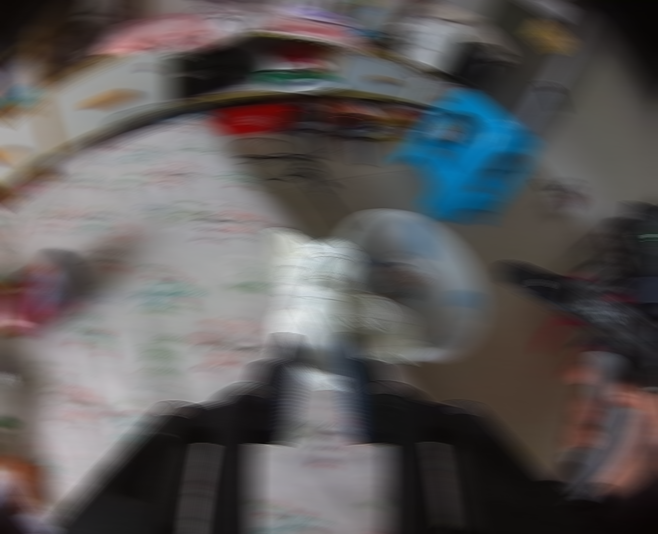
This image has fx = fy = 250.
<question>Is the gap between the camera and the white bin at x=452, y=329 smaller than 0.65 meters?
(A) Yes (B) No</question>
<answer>A</answer>
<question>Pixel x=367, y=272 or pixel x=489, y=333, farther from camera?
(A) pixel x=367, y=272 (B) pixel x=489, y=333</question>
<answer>B</answer>
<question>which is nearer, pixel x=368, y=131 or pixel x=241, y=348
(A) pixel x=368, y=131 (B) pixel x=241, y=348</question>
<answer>B</answer>
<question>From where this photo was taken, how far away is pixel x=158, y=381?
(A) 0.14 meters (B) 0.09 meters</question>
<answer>A</answer>
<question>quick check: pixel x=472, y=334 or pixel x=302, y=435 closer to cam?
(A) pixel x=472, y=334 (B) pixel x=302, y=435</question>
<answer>B</answer>
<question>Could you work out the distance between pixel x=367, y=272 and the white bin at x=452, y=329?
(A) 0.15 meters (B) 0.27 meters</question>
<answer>A</answer>
